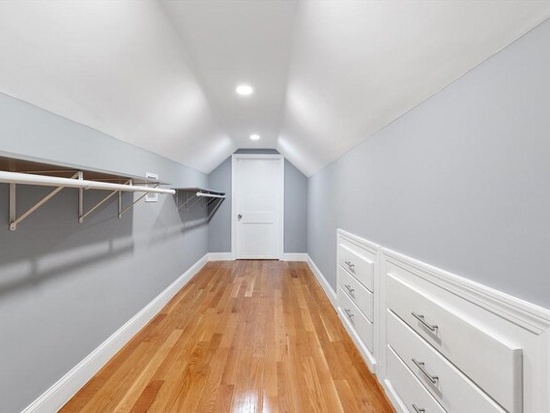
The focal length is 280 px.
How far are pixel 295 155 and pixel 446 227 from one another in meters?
3.58

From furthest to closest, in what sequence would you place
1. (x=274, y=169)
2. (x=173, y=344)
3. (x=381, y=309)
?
(x=274, y=169), (x=173, y=344), (x=381, y=309)

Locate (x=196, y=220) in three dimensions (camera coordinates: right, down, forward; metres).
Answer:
(-1.27, 0.22, 4.46)

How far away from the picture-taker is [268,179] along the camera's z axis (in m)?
5.47

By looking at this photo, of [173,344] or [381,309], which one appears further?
[173,344]

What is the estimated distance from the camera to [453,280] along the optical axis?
3.47 feet

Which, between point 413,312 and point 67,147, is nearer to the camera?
point 413,312

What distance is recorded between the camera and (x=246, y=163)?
547 centimetres

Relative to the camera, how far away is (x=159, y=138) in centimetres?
267

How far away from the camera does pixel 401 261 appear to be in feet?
4.86

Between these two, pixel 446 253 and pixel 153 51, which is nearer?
pixel 446 253

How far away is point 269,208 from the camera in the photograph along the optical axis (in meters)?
5.48

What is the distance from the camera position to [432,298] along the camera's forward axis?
1.19 meters

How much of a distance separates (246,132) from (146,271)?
8.34 ft

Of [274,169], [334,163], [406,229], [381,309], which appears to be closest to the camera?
[406,229]

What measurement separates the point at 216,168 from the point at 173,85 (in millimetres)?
3291

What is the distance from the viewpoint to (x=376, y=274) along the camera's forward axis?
5.99ft

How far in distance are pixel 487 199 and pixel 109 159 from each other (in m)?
2.21

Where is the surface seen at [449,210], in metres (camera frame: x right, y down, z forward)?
(0.70, 0.02, 1.12)

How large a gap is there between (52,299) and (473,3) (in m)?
2.19

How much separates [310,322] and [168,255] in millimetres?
1759

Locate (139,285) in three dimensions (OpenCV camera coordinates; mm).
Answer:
(-1210, 708, 2463)

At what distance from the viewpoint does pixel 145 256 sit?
2.59 meters
